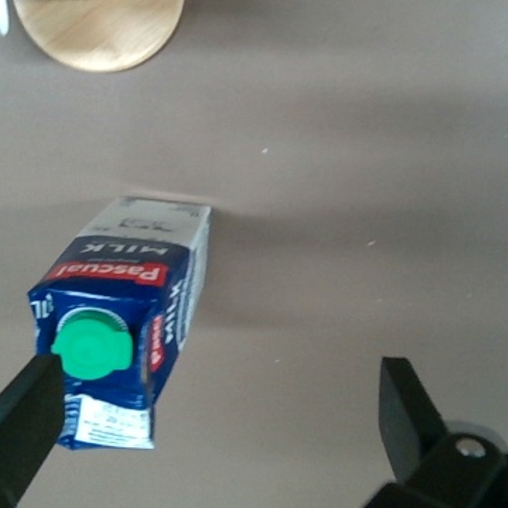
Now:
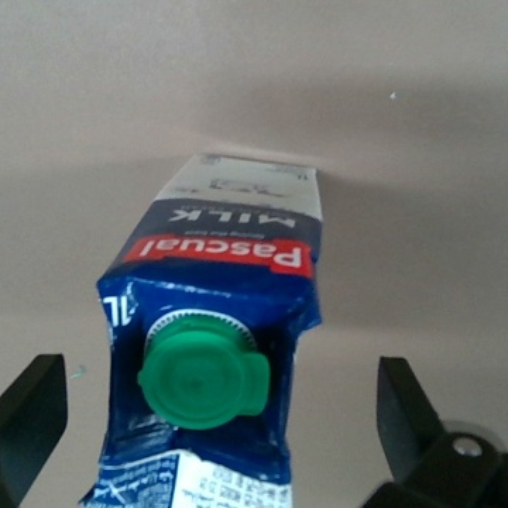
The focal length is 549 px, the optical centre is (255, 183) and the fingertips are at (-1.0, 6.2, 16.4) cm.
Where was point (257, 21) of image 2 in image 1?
[161, 98]
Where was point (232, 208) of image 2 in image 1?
[127, 241]
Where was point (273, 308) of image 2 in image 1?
[135, 305]
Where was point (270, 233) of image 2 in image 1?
[144, 259]
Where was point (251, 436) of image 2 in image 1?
[124, 383]
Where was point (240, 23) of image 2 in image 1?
[148, 99]
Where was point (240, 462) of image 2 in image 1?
[117, 399]
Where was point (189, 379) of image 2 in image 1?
[82, 349]
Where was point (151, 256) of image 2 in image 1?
[63, 275]
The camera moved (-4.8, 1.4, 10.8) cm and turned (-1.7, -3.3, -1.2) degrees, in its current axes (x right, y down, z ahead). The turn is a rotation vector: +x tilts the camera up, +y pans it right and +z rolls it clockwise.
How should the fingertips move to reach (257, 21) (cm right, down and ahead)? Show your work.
In image 1: (161, 98)
Lens distortion: small
Without the rotation = (161, 98) rotated by (1.7, 3.3, 1.2) degrees = (195, 80)
Shift in x = 195 − 257 = -62 px
Pixels from centre = 195 − 255 = -60 px
Depth = (focal length × move right − pixels from centre × move ahead) ÷ shift = (549 × (-4.8) − (-60) × 10.8) ÷ (-62) = (-2635.2 − (-648)) ÷ (-62) = -1987.2 ÷ (-62) = 32.1 cm
Right of the camera = (x − centre x) × depth ÷ focal length = (257 − 255) × 32.1 ÷ 549 = 0.1 cm
Down from the camera = (y − centre y) × depth ÷ focal length = (21 − 183) × 32.1 ÷ 549 = -9.5 cm
From the fingertips = (right, down, depth) − fingertips = (0.1, -9.5, 32.1) − (-1.0, 6.2, 16.4) = (1.1, -15.7, 15.7) cm
Would the fingertips close on that exact spot? no
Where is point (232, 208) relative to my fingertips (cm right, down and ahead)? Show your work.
In image 1: (127, 241)
Lens distortion: small
Without the rotation = (127, 241) rotated by (1.7, 3.3, 1.2) degrees = (159, 222)
Shift in x = 159 − 232 = -73 px
Pixels from centre = 159 − 255 = -96 px
Depth = (focal length × move right − pixels from centre × move ahead) ÷ shift = (549 × (-4.8) − (-96) × 10.8) ÷ (-73) = (-2635.2 − (-1036.8)) ÷ (-73) = -1598.4 ÷ (-73) = 21.9 cm
Right of the camera = (x − centre x) × depth ÷ focal length = (232 − 255) × 21.9 ÷ 549 = -0.9 cm
Down from the camera = (y − centre y) × depth ÷ focal length = (208 − 183) × 21.9 ÷ 549 = 1.0 cm
From the fingertips = (right, down, depth) − fingertips = (-0.9, 1.0, 21.9) − (-1.0, 6.2, 16.4) = (0.1, -5.2, 5.5) cm
Would the fingertips close on that exact spot? no
